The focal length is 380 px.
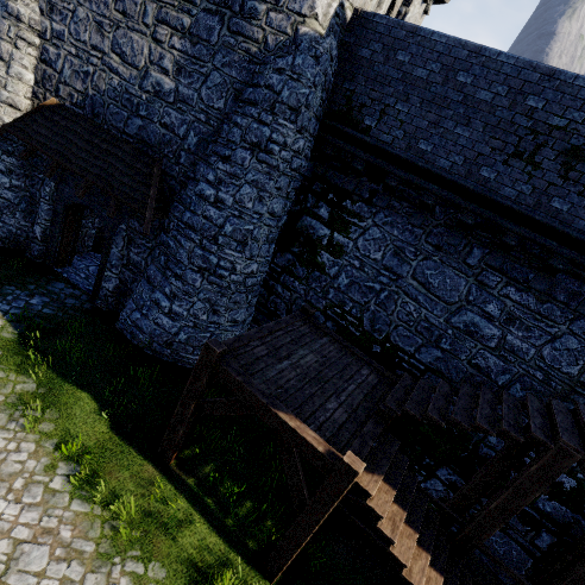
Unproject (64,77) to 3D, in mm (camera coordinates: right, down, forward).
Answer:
(-6775, -6351, 10813)

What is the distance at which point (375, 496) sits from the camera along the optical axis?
245 inches

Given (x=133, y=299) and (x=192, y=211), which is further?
(x=133, y=299)

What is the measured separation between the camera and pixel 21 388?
8.15 metres

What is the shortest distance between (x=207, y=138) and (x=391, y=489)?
8.94 m

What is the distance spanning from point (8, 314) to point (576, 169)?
1390 cm

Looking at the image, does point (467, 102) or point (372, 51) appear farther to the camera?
point (372, 51)

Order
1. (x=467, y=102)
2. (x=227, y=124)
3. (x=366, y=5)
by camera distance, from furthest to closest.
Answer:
(x=366, y=5)
(x=227, y=124)
(x=467, y=102)

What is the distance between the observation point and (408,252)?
10236mm

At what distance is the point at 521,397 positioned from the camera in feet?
31.2

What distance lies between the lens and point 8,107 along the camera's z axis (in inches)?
444

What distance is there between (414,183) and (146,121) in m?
7.29

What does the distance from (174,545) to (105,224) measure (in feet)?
29.9

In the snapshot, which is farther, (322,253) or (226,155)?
(322,253)

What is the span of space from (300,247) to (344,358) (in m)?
4.00

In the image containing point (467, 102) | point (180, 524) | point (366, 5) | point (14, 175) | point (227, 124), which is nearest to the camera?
point (180, 524)

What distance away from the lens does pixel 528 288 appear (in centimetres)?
915

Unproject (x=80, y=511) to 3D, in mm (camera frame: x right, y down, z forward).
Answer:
(-3865, 3981, 6498)

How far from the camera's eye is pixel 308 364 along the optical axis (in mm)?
8104

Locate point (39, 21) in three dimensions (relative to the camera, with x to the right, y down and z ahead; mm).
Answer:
(-7414, -7901, 10635)

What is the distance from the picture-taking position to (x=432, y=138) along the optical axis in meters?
9.17

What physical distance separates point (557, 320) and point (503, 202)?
289 cm

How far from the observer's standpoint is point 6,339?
362 inches
